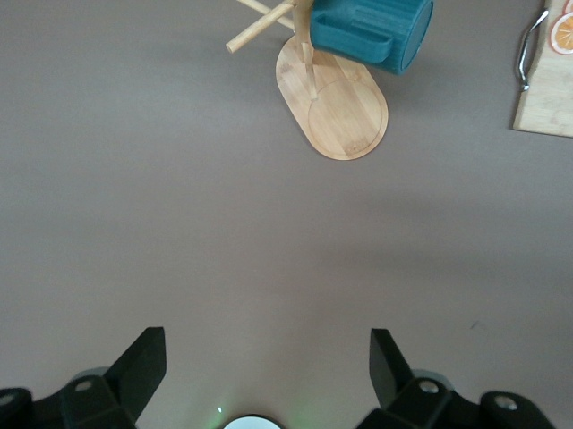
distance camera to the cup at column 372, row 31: 317 millimeters.
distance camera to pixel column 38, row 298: 666 millimeters.
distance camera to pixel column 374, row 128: 564 millimeters.
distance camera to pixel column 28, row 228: 637 millimeters.
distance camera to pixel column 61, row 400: 99 millimeters.
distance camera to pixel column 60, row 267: 650 millimeters.
